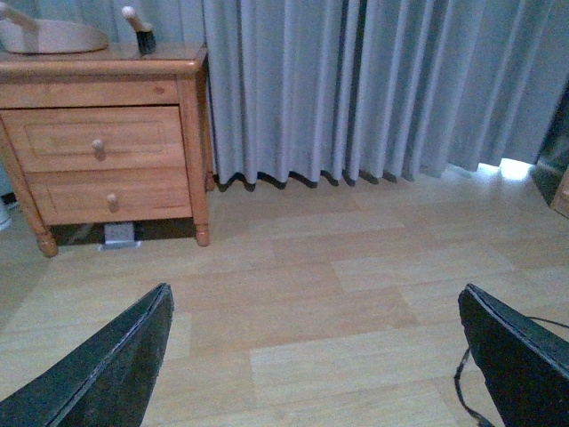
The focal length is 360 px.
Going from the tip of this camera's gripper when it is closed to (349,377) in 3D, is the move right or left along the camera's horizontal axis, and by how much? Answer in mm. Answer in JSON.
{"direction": "right", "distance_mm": 122}

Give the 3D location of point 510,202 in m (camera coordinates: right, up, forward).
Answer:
(0.829, 0.055, 1.286)

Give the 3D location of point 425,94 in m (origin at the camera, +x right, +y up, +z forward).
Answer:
(0.498, 0.434, 1.244)

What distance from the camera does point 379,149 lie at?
1341 millimetres

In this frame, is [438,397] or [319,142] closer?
[438,397]

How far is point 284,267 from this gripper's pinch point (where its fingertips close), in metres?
0.902

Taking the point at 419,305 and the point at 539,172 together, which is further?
the point at 539,172

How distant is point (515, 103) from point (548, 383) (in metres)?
1.498

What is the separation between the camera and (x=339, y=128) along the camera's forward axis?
51.06 inches

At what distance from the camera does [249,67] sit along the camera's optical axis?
1101mm

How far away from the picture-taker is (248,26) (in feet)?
3.396

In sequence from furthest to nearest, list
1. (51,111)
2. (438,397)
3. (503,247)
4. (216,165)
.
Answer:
(216,165) > (503,247) > (51,111) > (438,397)

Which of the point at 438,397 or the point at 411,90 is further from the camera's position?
the point at 411,90

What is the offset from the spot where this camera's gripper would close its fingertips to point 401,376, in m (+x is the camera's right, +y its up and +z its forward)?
(0.226, -0.296, 0.603)

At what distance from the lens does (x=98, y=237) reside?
1089 mm

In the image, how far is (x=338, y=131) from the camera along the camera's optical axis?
1.303 metres

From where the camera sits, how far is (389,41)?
1.149 meters

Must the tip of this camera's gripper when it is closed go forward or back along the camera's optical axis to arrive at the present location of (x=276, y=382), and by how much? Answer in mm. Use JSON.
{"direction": "forward", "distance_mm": 590}

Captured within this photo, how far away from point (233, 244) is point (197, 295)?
8.84 inches

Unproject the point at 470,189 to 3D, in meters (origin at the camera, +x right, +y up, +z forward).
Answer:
(0.726, 0.111, 1.371)

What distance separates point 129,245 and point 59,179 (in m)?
0.264

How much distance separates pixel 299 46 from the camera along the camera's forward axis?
1154mm

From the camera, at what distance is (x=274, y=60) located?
1.151 metres

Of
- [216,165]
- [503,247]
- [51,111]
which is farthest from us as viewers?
[216,165]

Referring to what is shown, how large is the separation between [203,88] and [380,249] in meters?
0.745

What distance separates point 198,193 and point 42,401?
3.116 ft

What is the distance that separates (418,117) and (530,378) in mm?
1368
